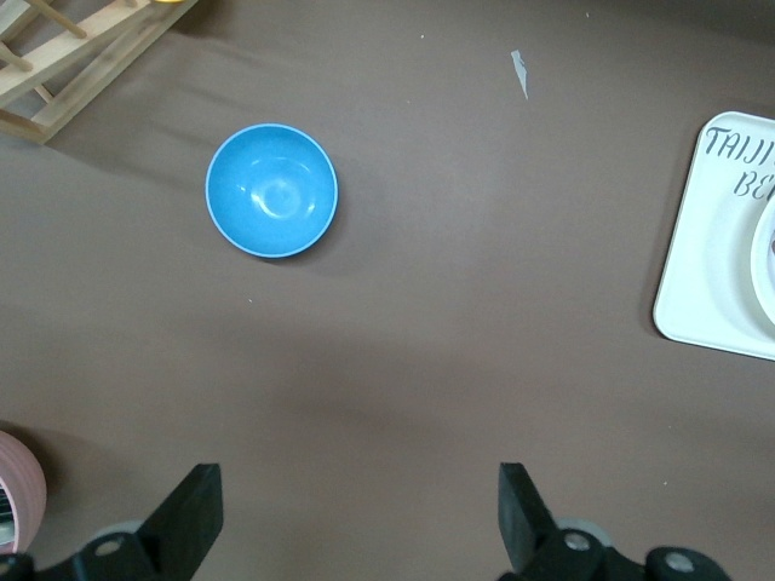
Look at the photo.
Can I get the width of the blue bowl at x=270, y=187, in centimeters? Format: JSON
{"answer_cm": 13.3}
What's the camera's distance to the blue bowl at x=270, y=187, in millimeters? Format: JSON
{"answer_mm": 513}
